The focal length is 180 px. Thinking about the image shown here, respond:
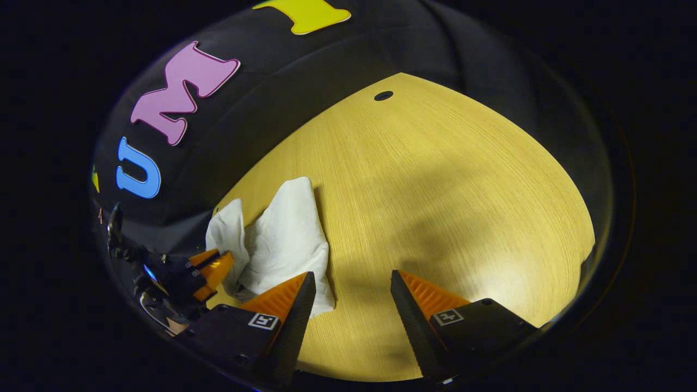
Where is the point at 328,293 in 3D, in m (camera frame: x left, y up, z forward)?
(0.029, -0.146, 0.209)

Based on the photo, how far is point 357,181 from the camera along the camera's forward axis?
0.294 metres

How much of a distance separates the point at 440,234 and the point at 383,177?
0.133 m

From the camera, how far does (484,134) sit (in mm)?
199

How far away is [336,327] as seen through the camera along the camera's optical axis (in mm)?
187

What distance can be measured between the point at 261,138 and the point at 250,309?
1.986 feet

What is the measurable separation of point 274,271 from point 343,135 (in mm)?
361

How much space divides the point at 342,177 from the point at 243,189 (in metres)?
0.452

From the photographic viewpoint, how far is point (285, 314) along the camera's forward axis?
0.246 ft

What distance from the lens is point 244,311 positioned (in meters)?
0.063

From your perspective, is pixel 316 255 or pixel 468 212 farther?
pixel 316 255

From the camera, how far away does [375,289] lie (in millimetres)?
193

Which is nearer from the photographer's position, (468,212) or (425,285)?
(425,285)

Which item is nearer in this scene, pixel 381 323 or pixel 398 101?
pixel 381 323

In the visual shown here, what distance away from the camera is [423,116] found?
0.929 ft

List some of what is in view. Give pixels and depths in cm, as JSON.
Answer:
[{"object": "pale wood table", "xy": [435, 179], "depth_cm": 21.9}]

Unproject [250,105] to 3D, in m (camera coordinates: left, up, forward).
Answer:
(0.311, 0.337, 0.406)

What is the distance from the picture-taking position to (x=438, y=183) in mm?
215
